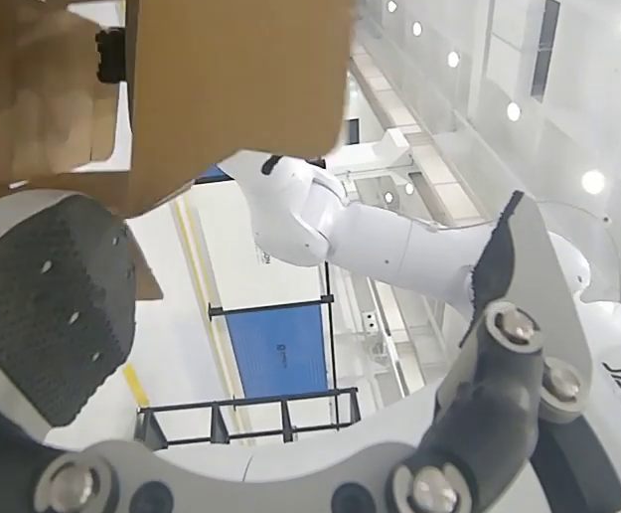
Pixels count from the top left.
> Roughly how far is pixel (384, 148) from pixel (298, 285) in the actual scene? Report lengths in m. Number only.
3.43
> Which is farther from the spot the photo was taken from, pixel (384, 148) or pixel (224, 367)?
pixel (384, 148)
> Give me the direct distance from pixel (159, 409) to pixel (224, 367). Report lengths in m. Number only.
1.37
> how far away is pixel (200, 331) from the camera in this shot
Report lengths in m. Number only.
3.79
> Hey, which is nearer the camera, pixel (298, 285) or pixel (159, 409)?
pixel (159, 409)
